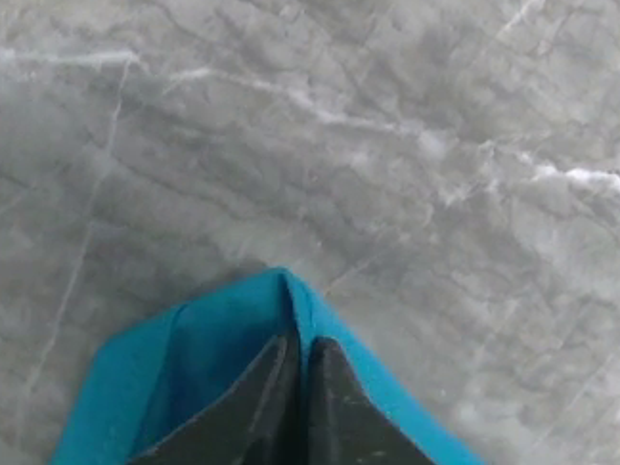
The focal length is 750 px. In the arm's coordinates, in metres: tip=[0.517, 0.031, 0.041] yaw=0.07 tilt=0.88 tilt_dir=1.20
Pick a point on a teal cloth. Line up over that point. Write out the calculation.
Teal cloth: pixel (167, 368)
Where the gripper would land: (264, 331)
Error right in the picture ≈ -0.024 m
Error up in the picture ≈ -0.004 m
Picture right, in the arm's axes = (cos(yaw), sin(yaw)) = (cos(0.07), sin(0.07)) = (0.998, 0.070)
Picture up, in the arm's axes = (-sin(yaw), cos(yaw)) = (-0.070, 0.998)
Move = error right × picture right + error up × picture up = -0.024 × (0.998, 0.070) + (-0.004) × (-0.070, 0.998) = (-0.024, -0.006) m
Goal = tip + move = (0.517, 0.031) + (-0.024, -0.006) = (0.493, 0.025) m
Distance to move = √((-0.024)² + (-0.006)²) = 0.025 m
Lined up before moving (within 0.02 m)? 0.025 ≥ 0.02, so no
